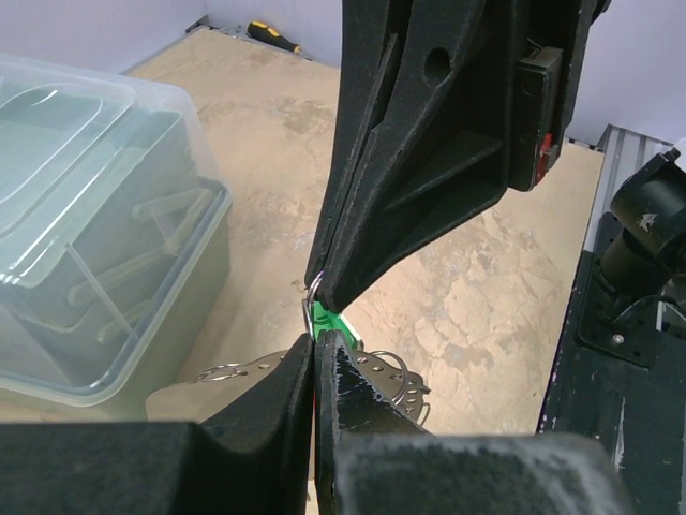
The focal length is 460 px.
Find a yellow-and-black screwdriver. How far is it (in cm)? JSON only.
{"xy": [263, 32], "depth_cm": 82.5}
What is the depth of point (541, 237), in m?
0.54
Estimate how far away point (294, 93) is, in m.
0.70
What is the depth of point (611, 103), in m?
0.66
